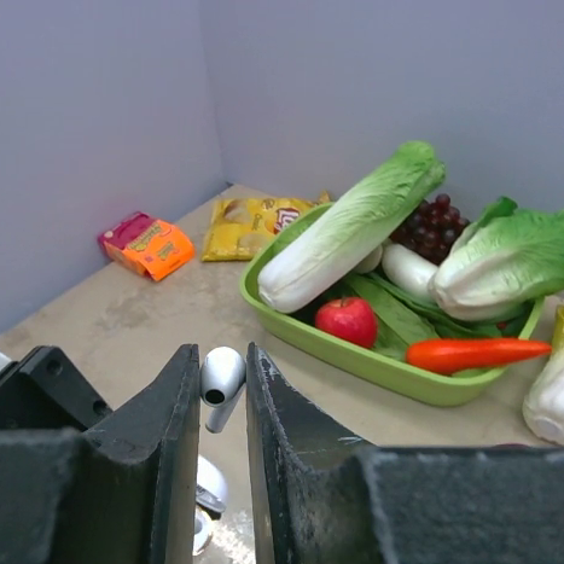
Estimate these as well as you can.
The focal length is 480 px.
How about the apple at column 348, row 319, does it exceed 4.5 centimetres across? Yes.
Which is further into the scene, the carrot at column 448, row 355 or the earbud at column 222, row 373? The carrot.
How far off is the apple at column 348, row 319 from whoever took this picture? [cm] 57.3 centimetres.
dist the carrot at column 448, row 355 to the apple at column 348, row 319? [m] 0.118 metres.
